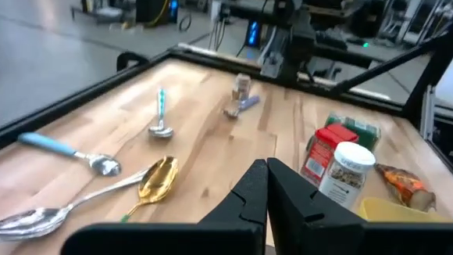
- Printed on a clear overhead transparency and flipped over, which side of the small spice jar @ (354,160) would the metal spoon @ (102,163) show up on, right or left?
a. left
b. right
- b
- For someone being photographed and looking back at this camera, is the small spice jar @ (354,160) on their right or left?
a. left
b. right
- a
- A person stands in front of the camera, facing it. Which of their hands, right or left, is farther from the metal spoon @ (102,163)?
a. right
b. left
- b
